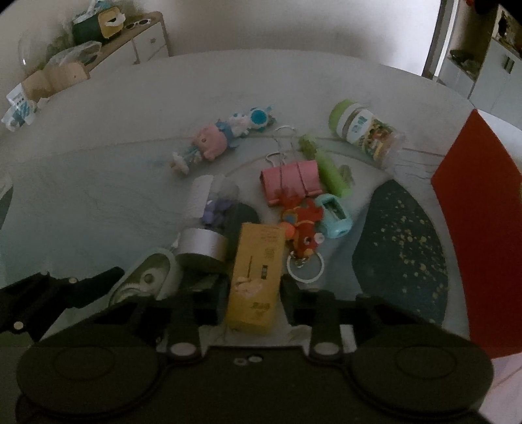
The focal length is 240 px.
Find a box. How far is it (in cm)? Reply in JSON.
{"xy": [254, 287], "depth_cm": 13.0}
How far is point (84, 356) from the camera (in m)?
0.044
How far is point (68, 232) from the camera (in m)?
0.207
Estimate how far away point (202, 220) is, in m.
0.163
